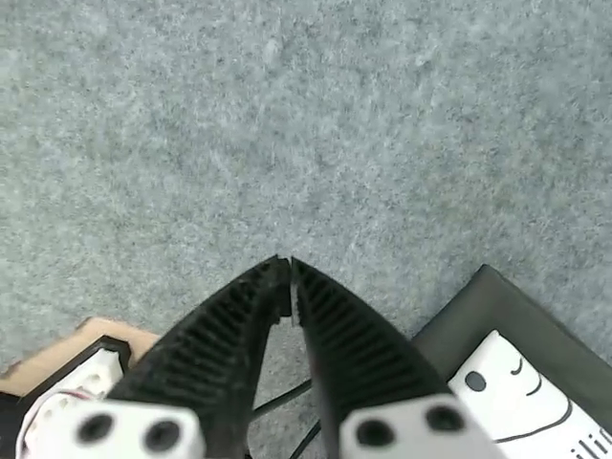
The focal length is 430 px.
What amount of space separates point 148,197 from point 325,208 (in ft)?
0.286

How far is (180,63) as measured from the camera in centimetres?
19.6

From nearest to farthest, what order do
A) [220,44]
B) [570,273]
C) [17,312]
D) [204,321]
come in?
1. [204,321]
2. [220,44]
3. [17,312]
4. [570,273]

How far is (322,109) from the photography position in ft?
0.679

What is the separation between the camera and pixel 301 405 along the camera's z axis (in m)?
0.249

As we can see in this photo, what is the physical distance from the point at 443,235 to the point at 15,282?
0.218 metres

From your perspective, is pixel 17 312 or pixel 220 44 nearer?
pixel 220 44

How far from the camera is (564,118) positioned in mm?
219

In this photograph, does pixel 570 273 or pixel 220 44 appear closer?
pixel 220 44

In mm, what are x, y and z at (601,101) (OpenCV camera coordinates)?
(151, -61, 218)

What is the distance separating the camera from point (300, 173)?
21.4 centimetres

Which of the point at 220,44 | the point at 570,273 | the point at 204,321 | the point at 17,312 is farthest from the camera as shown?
the point at 570,273

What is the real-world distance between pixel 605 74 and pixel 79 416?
0.258 m

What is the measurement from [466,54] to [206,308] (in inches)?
6.82

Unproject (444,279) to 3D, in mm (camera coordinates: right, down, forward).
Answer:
(79, 31, 239)

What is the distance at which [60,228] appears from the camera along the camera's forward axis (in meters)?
0.210

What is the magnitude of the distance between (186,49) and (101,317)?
0.140m

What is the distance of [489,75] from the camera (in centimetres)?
20.9

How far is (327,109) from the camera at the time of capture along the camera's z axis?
8.16 inches

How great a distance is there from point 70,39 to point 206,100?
6.2 centimetres

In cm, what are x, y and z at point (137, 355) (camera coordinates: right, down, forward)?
(-8.7, 7.0, 23.2)

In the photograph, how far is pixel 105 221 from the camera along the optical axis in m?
0.212

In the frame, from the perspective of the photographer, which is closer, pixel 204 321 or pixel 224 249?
pixel 204 321
